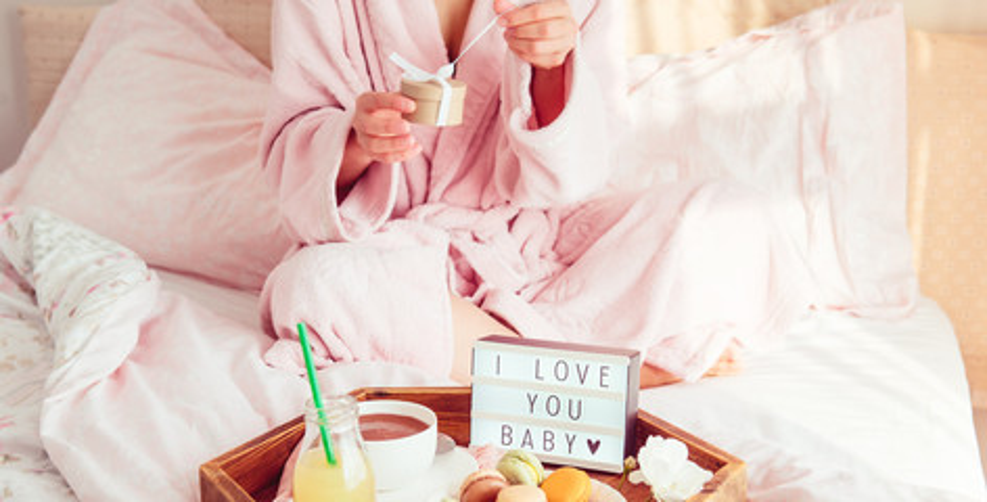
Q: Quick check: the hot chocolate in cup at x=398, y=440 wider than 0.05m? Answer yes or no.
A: Yes.
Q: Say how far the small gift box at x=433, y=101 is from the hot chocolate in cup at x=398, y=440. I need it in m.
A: Approximately 0.54m.
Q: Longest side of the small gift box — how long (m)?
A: Approximately 0.08m.
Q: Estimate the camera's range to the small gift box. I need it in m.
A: Approximately 2.06m.
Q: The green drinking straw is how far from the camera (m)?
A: Approximately 1.65m.
